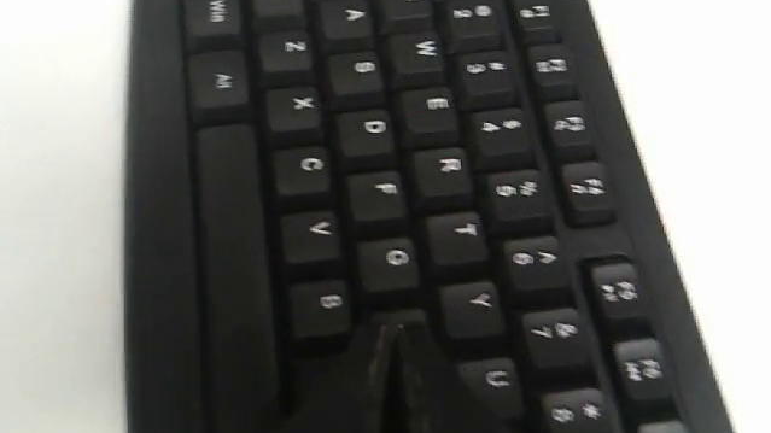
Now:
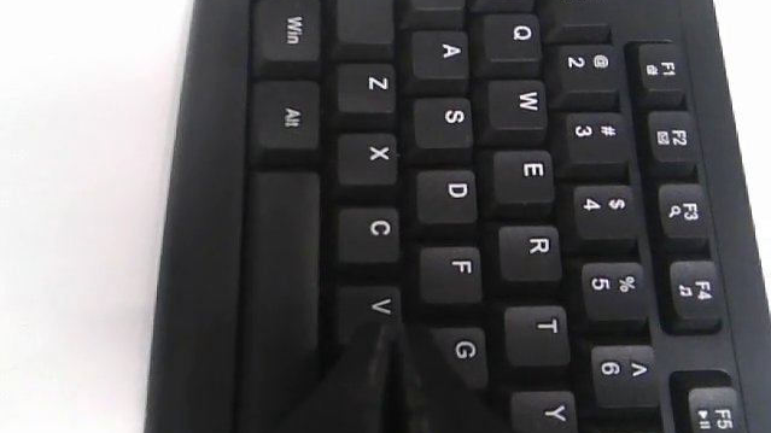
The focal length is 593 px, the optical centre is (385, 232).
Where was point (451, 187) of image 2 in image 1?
[369, 124]
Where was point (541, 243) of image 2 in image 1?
[451, 161]
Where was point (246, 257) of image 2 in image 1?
[195, 204]
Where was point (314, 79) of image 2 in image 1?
[239, 48]
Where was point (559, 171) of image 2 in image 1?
[461, 105]
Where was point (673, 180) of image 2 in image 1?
[556, 99]
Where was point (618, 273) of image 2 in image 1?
[518, 179]
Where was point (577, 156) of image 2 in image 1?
[474, 89]
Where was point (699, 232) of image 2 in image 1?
[584, 139]
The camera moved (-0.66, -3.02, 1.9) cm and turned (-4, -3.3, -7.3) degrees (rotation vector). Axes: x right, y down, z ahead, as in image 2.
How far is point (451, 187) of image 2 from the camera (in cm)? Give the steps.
Match in image 1: (369, 124)
Lens distortion: small
With the camera's turn undone = (369, 124) rotated by (4, 3.3, 7.3) degrees = (420, 82)
Parallax in y = 82 − 187 = -105 px
Pixels from centre = 82 − 232 = -150 px
Depth = (focal length × move down − pixels from centre × move ahead) ÷ parallax = (593 × (-3.02) − (-150) × 1.9) ÷ (-105) = (-1790.86 − (-285)) ÷ (-105) = -1505.86 ÷ (-105) = 14.3 cm
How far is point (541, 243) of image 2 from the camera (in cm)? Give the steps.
Match in image 1: (451, 161)
Lens distortion: small
With the camera's turn undone = (451, 161) rotated by (4, 3.3, 7.3) degrees = (498, 129)
Parallax in y = 129 − 243 = -114 px
Pixels from centre = 129 − 232 = -103 px
Depth = (focal length × move down − pixels from centre × move ahead) ÷ parallax = (593 × (-3.02) − (-103) × 1.9) ÷ (-114) = (-1790.86 − (-195.7)) ÷ (-114) = -1595.16 ÷ (-114) = 14.0 cm
